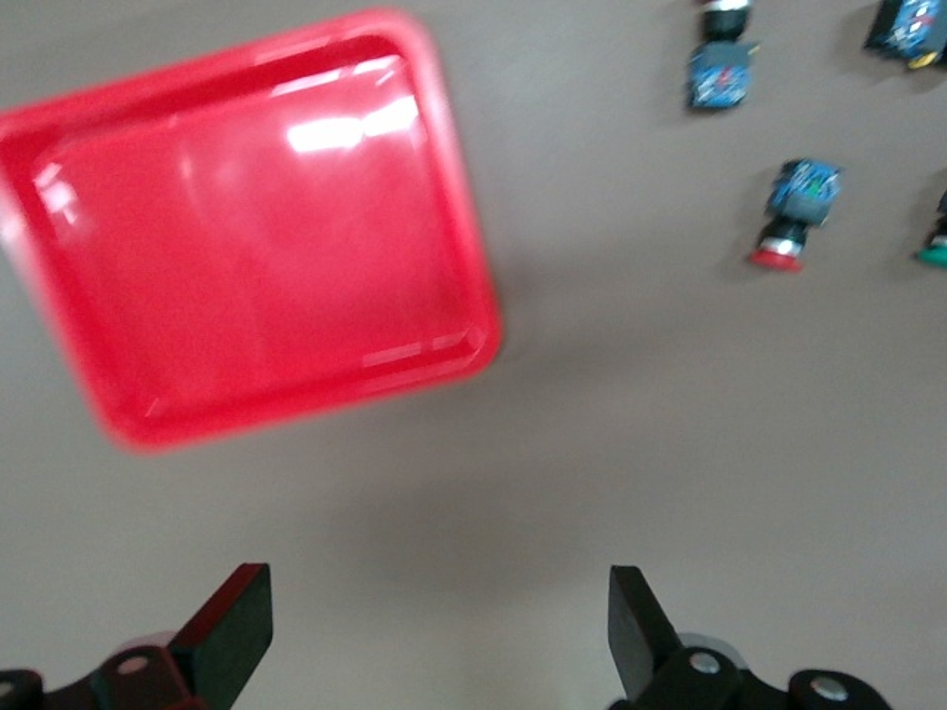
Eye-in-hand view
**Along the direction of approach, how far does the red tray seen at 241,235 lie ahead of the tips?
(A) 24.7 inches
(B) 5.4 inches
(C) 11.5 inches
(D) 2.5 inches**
(C) 11.5 inches

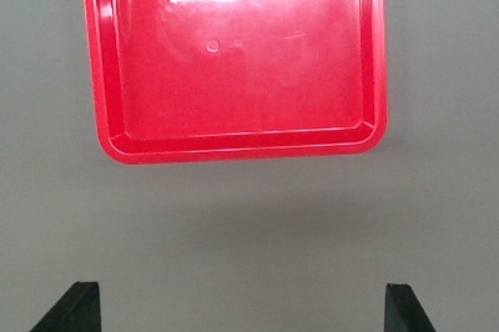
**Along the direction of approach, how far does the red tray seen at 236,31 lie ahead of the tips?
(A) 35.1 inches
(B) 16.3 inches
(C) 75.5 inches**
(B) 16.3 inches

